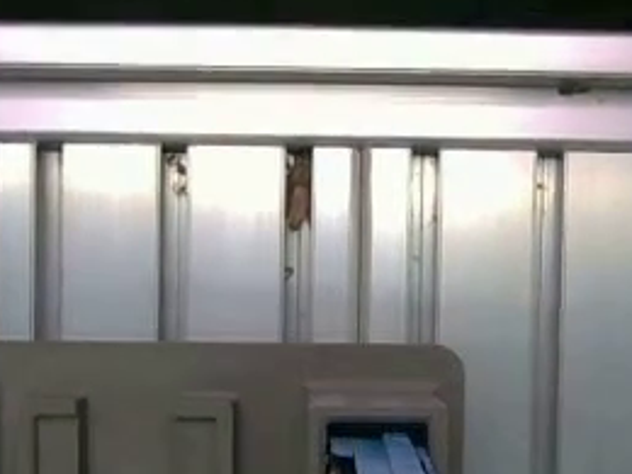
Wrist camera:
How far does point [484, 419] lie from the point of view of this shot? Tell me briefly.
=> Along the camera's viewing axis, point [484, 419] is 30.5 cm out.
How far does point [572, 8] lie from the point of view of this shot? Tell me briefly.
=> Along the camera's viewing axis, point [572, 8] is 115.0 cm out.
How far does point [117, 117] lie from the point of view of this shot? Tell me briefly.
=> Along the camera's viewing axis, point [117, 117] is 31.3 cm out.
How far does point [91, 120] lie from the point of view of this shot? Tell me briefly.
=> Along the camera's viewing axis, point [91, 120] is 31.3 cm out.
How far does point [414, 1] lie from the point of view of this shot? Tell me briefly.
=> Along the camera's viewing axis, point [414, 1] is 115.4 cm out.
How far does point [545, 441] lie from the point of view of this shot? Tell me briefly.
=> Along the camera's viewing axis, point [545, 441] is 30.6 cm out.
